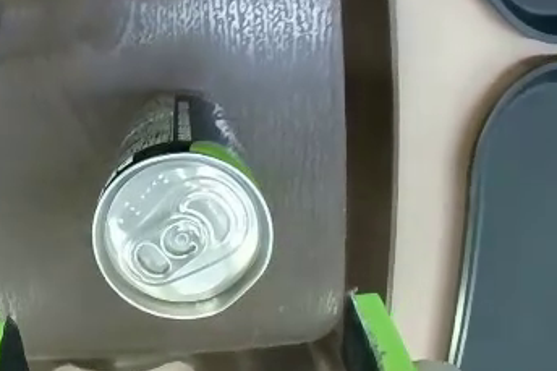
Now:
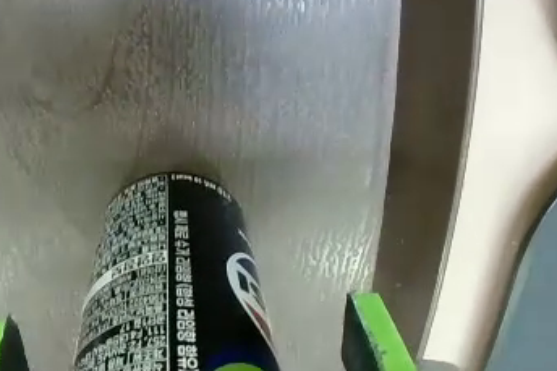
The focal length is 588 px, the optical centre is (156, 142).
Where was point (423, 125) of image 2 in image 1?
[366, 51]
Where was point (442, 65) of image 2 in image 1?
[373, 1]
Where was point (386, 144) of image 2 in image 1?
[341, 71]
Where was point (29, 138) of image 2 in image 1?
[73, 76]
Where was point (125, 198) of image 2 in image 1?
[145, 109]
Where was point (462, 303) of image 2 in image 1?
[430, 217]
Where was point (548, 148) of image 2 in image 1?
[480, 75]
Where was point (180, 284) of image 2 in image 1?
[185, 122]
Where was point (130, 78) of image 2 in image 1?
[146, 26]
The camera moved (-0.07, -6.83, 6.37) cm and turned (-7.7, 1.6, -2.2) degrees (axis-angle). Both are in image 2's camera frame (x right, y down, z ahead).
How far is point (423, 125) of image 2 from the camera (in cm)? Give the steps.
In image 1: (366, 51)
Lens distortion: too large to triangulate
Depth by eye ≈ 19.3 cm
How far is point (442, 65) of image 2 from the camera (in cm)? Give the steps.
In image 1: (373, 1)
Lens distortion: too large to triangulate
Depth by eye ≈ 18.0 cm
